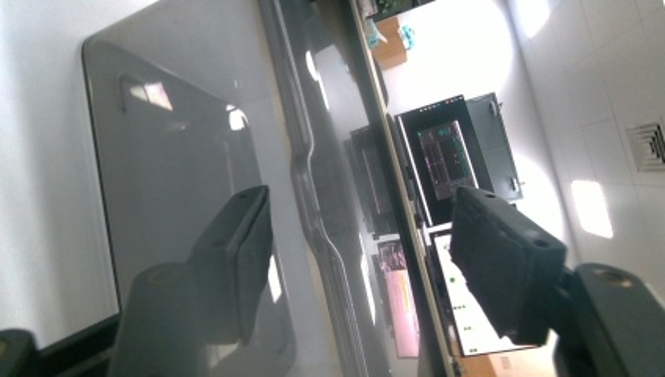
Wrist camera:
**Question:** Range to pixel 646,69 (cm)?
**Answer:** 227.7 cm

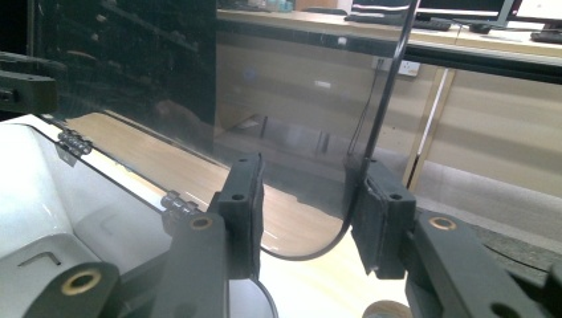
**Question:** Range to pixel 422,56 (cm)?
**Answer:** 75.6 cm

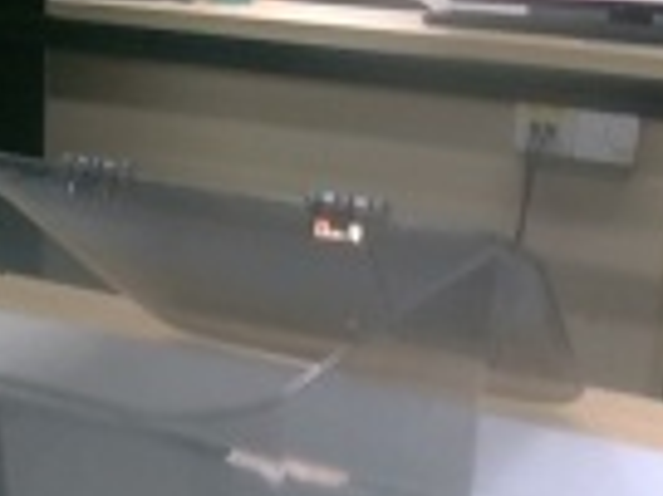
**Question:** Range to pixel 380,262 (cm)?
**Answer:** 36.3 cm

